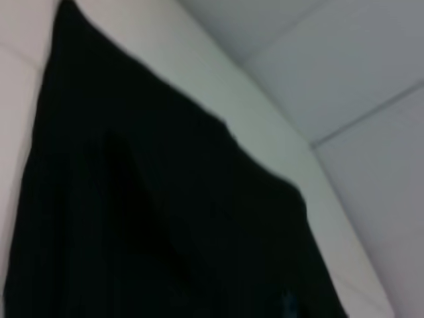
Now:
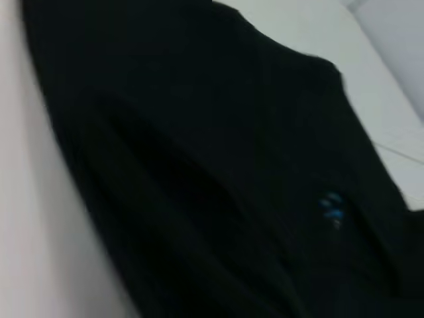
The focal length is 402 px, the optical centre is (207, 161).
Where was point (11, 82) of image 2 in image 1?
[19, 118]
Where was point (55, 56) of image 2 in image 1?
[63, 106]
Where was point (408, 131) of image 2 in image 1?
[350, 256]
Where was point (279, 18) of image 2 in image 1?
[254, 128]
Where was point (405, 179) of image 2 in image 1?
[344, 300]
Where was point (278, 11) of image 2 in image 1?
[254, 122]
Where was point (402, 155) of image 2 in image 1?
[343, 277]
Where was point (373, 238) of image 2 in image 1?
out of view
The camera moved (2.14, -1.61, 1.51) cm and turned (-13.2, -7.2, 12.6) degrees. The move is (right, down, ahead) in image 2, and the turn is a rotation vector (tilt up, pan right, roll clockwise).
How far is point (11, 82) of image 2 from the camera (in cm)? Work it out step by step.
Same point in image 1: (19, 118)
Lens distortion: small
With the camera's turn undone = (19, 118) rotated by (13.2, 7.2, -12.6) degrees = (56, 63)
Parallax in x = 56 - 11 = 45 px
Pixels from centre = 56 - 207 = -151 px
Depth = (focal length · move right - pixels from centre · move ahead) / parallax = (402 · 2.14 - (-151) · 1.51) / 45 = (860.28 - (-228.01)) / 45 = 1088.29 / 45 = 24.2 cm
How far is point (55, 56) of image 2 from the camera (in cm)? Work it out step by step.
Same point in image 1: (63, 106)
Lens distortion: small
With the camera's turn undone = (63, 106) rotated by (13.2, 7.2, -12.6) degrees = (93, 40)
Parallax in x = 93 - 55 = 38 px
Pixels from centre = 93 - 207 = -114 px
Depth = (focal length · move right - pixels from centre · move ahead) / parallax = (402 · 2.14 - (-114) · 1.51) / 38 = (860.28 - (-172.14)) / 38 = 1032.42 / 38 = 27.2 cm
